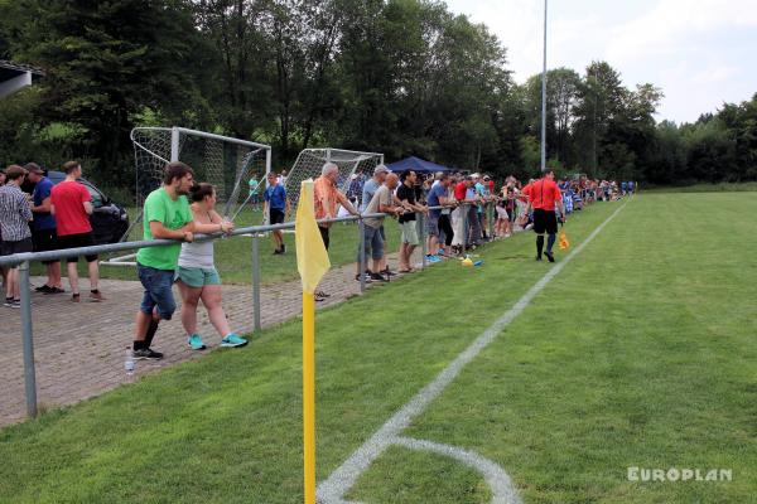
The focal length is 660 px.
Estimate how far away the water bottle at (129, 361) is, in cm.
578.1
